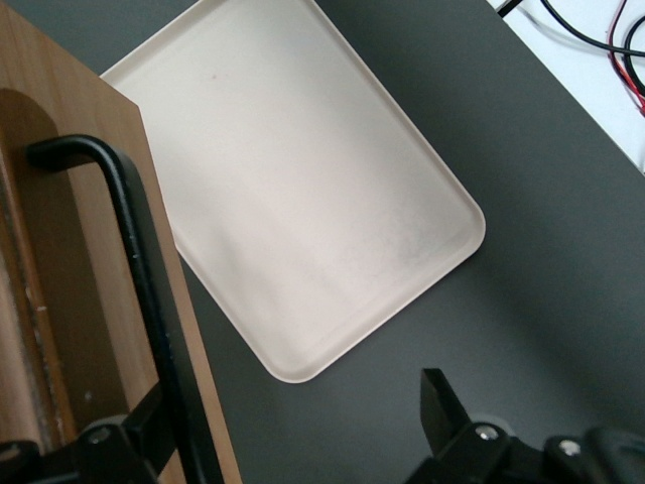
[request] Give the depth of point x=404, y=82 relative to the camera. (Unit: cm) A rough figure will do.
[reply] Roughly 41 centimeters.
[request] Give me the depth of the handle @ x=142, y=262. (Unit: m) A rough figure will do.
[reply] That's 0.13 meters.
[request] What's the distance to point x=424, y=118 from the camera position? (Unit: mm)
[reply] I'd estimate 411 millimeters.
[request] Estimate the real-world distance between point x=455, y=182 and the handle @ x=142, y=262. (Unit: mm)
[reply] Estimated: 344 millimeters.
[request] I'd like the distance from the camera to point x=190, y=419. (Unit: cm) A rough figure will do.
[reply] Roughly 12 centimeters from the viewpoint.
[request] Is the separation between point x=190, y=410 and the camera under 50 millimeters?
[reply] no
